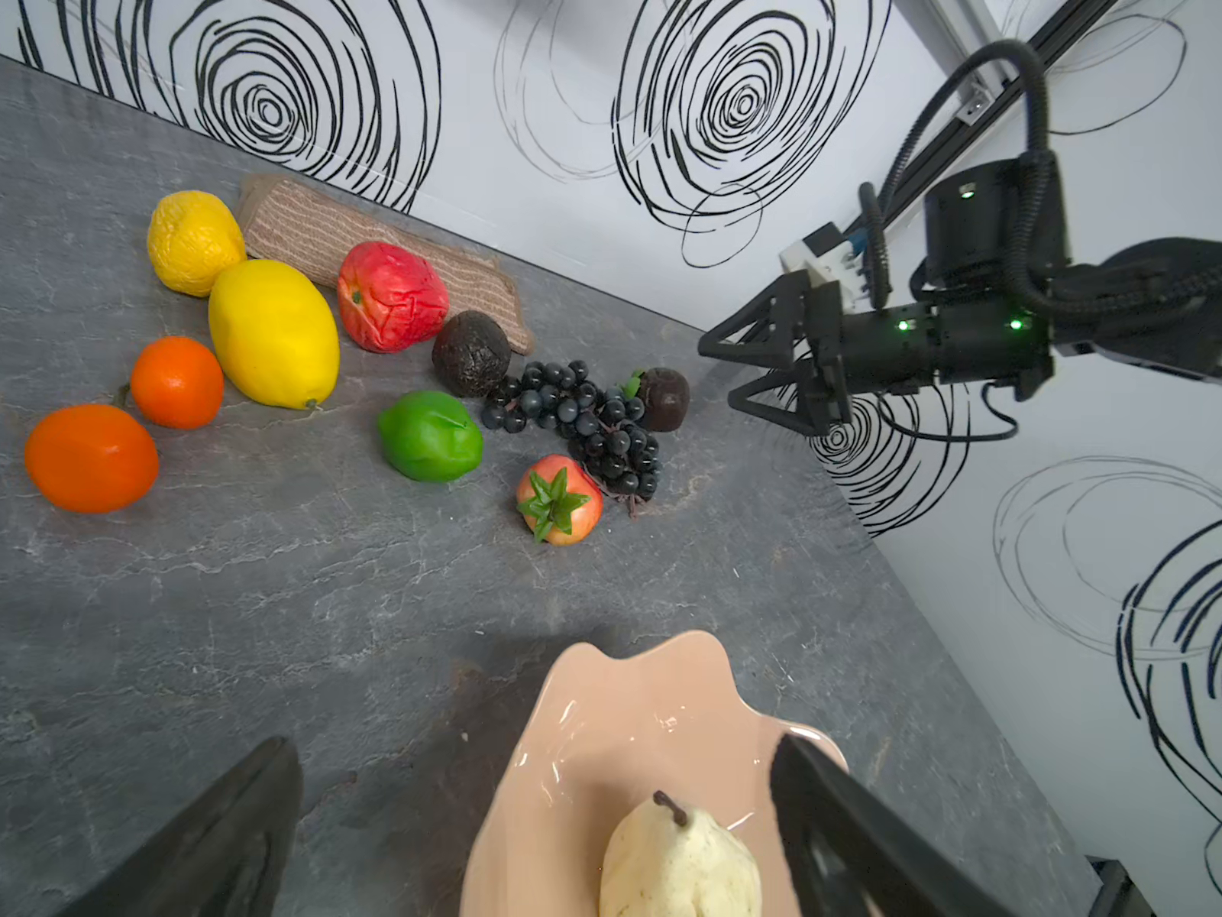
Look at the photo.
how far is the dark avocado @ [469, 351] from the fruit bowl @ [642, 724] in real life
25.0 cm
What gripper opening do I need for the dark avocado @ [469, 351]?
5.6 cm
How much distance separates the camera from the fruit bowl?
28.1 cm
